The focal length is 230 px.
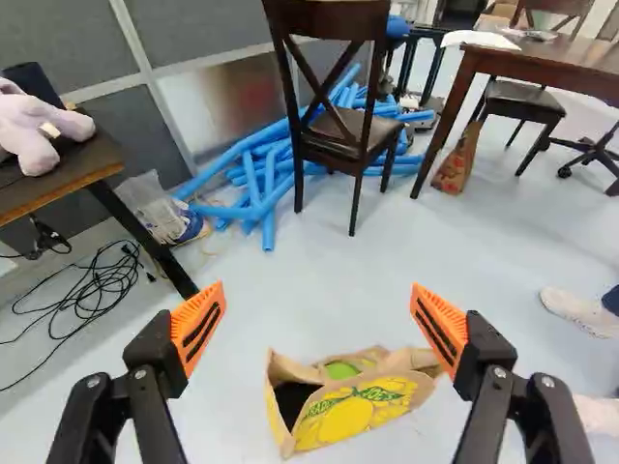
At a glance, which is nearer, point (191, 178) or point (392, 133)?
point (392, 133)

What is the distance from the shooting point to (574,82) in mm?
678

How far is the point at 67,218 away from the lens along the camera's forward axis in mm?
1030

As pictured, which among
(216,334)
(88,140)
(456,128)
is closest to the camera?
(88,140)

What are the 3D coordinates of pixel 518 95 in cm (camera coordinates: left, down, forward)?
(-125.7, -91.5, 141.2)

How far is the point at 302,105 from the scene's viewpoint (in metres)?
1.679

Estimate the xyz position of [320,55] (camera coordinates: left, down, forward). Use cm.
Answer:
(-1.4, -120.1, 148.4)

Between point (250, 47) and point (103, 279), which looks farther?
point (250, 47)

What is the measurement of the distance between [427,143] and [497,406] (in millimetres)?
2150

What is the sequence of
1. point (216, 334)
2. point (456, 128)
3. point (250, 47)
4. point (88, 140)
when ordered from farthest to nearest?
point (456, 128), point (250, 47), point (216, 334), point (88, 140)

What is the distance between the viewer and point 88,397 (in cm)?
9.3

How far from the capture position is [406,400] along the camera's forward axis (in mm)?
670

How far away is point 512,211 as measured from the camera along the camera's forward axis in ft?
4.525

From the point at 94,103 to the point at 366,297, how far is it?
1.375 metres

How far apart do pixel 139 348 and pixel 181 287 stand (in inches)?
41.23

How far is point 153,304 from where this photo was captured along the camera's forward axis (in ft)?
3.298

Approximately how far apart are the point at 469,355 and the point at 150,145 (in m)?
1.444

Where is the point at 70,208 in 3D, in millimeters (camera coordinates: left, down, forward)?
(1125, -148, 1020)

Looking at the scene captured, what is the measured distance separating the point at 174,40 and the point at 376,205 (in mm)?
1274

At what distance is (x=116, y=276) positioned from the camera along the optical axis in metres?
1.089

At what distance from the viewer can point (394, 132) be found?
112.5 centimetres

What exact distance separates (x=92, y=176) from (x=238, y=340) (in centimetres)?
69.8

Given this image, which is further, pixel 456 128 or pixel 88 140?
pixel 456 128
